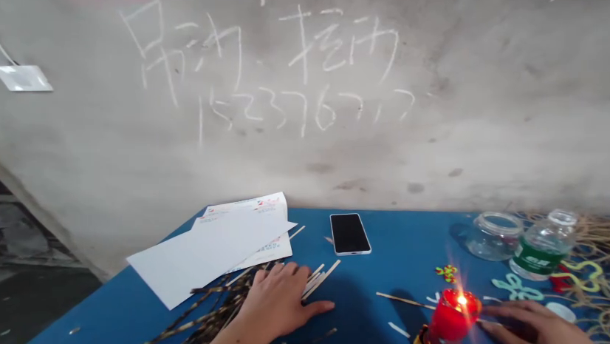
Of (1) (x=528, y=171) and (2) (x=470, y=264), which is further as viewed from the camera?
(1) (x=528, y=171)

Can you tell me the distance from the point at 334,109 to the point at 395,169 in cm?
25.9

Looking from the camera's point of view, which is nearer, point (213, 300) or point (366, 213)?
point (213, 300)

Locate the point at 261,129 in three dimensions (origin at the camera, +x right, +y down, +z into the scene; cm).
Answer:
(-10.8, -14.3, 61.9)

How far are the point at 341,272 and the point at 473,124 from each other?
0.52 meters

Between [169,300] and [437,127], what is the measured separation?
0.68 metres

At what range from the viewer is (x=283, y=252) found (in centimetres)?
47.9

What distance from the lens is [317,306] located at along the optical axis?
361mm

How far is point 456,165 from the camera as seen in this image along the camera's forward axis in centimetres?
54.7

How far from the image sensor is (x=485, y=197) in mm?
579

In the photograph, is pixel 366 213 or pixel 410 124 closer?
pixel 410 124

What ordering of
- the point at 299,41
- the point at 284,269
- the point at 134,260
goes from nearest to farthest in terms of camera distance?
the point at 284,269, the point at 299,41, the point at 134,260

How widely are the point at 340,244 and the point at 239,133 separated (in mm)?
448

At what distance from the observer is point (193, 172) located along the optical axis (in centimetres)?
76.7

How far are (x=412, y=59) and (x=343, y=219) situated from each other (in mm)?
511

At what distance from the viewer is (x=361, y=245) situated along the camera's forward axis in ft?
1.63

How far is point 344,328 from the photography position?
1.100ft

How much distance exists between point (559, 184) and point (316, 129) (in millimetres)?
668

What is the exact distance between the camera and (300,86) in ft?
1.75

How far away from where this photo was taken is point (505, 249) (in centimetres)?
41.1

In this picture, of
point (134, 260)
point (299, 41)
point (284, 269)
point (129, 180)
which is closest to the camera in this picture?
point (284, 269)

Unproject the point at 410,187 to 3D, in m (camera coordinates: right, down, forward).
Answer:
(0.299, 0.058, 0.614)

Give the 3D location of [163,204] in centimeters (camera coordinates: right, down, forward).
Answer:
(-48.3, 15.2, 89.3)
